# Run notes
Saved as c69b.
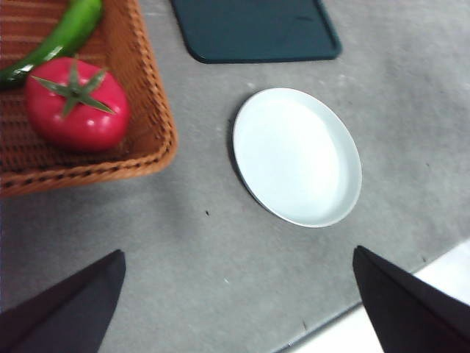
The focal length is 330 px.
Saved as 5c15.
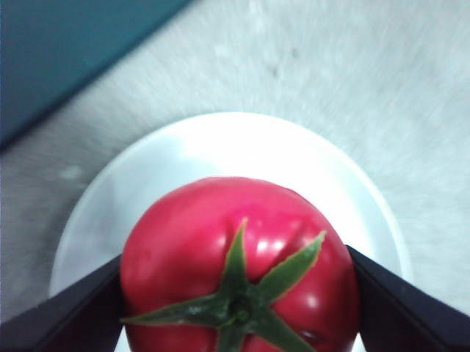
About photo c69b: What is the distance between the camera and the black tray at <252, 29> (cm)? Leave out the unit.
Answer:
48.2
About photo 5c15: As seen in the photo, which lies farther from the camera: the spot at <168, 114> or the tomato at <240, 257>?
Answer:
spot at <168, 114>
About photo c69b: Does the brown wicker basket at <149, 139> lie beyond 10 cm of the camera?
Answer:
yes
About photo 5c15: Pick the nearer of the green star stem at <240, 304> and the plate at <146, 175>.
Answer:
green star stem
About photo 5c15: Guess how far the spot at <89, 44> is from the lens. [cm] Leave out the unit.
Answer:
21.3
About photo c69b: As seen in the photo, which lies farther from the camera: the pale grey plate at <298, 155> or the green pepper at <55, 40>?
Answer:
pale grey plate
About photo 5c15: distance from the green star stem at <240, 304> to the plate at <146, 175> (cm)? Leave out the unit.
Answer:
11.9
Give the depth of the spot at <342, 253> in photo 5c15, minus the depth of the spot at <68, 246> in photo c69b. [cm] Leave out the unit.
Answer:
-18.7
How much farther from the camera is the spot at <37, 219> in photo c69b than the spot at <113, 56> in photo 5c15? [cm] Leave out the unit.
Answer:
7.9
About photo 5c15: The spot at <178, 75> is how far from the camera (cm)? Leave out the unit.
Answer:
22.2
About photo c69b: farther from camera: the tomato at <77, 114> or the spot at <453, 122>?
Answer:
spot at <453, 122>
